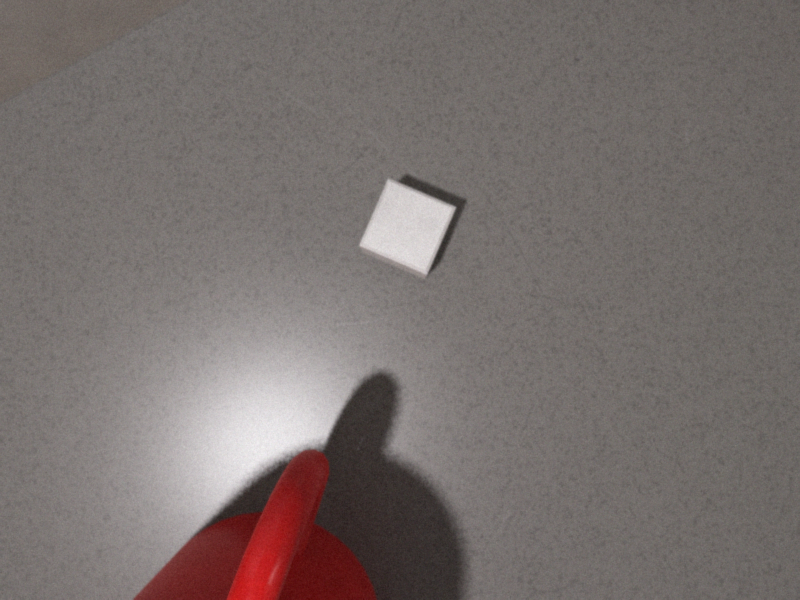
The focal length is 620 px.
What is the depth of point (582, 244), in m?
0.217
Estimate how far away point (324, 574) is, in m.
0.183
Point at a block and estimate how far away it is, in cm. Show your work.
Position in the image: (406, 228)
Edge pixels: (391, 264), (422, 193)
Apparent size = sqrt((422 - 391)**2 + (264 - 193)**2) = 77 px
Real size ~ 2.4 cm
Depth = focal length * real size / apparent size = 620 * 2.4 / 77 = 19.3 cm
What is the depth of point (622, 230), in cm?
21.7
